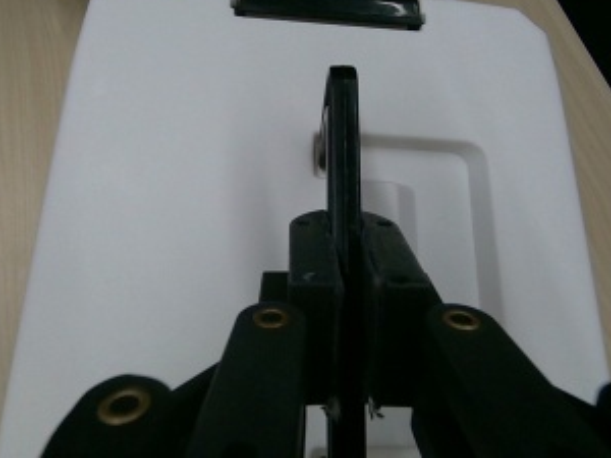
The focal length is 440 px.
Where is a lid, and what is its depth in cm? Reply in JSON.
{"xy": [170, 174], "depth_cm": 13.0}
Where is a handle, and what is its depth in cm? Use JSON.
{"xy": [328, 5], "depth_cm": 15.7}
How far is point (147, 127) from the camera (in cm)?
13.5
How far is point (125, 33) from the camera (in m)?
0.148
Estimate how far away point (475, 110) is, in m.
0.158
